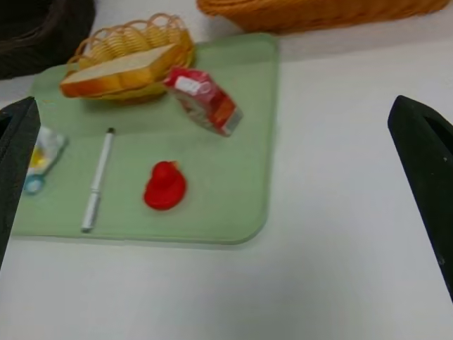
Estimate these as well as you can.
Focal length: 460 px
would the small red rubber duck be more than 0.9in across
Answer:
Yes.
